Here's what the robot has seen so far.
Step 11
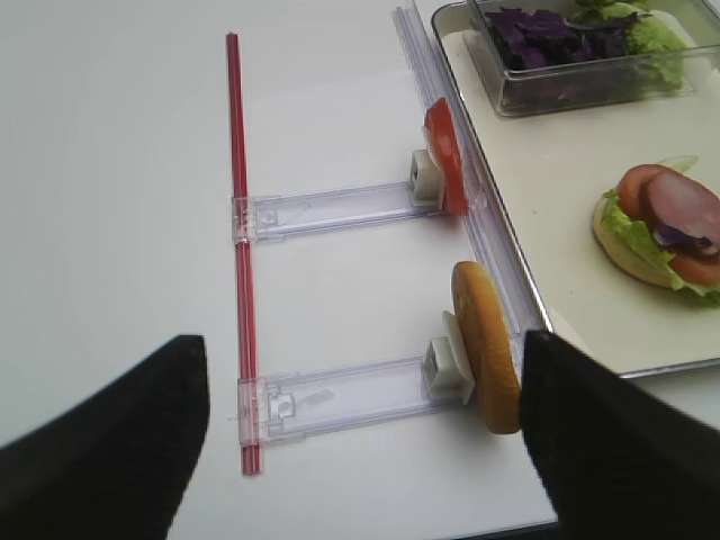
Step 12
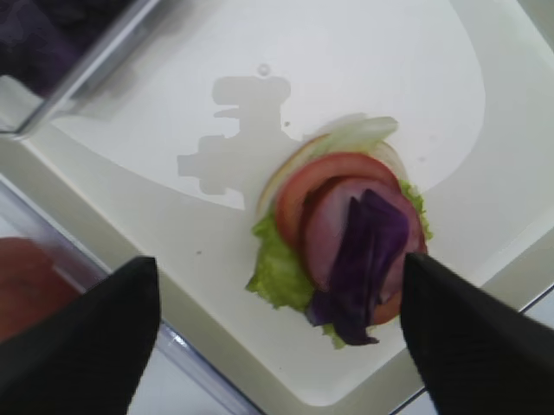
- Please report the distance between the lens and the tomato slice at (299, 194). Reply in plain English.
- About 19.5 cm from the camera.
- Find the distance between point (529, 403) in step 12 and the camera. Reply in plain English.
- About 6.4 cm.
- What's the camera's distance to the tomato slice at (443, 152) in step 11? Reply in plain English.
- Depth: 36.2 cm.
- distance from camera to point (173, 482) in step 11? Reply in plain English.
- Depth: 10.1 cm.
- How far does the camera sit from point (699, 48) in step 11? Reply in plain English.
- Close to 45.4 cm.
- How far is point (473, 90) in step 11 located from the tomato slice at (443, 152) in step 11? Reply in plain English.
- Close to 14.4 cm.
